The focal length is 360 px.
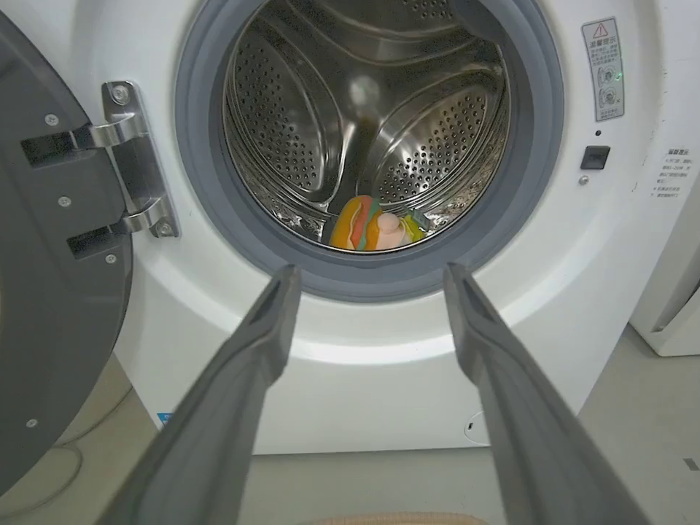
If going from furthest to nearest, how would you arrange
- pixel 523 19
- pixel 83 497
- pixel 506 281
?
pixel 83 497
pixel 506 281
pixel 523 19

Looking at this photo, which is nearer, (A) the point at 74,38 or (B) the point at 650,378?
(A) the point at 74,38

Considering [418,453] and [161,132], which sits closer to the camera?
[161,132]

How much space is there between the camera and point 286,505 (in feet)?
1.72

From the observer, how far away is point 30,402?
308 millimetres

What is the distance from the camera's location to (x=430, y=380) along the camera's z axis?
450mm

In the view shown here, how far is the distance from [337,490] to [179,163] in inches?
19.45

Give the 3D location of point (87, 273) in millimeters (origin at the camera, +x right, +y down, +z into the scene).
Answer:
(-211, 9, 300)

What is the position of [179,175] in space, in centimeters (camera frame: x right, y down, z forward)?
(-15.6, -8.0, 33.6)

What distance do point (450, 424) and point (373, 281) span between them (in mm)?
264

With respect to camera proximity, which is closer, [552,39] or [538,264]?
[552,39]

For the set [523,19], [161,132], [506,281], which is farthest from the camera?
[506,281]

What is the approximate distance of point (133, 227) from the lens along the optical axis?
0.32 metres

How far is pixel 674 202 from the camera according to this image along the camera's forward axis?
307mm

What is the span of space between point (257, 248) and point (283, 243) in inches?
2.30

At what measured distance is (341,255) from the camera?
46.6 cm

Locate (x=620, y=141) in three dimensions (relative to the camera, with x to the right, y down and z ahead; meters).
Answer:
(0.245, -0.110, 0.296)

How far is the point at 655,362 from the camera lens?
26.88 inches

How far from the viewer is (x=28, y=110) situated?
0.24 m

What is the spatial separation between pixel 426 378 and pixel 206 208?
0.32 metres

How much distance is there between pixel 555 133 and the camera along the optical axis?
29.6cm

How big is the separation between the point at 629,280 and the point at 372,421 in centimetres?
36.8

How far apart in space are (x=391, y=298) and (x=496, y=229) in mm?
137
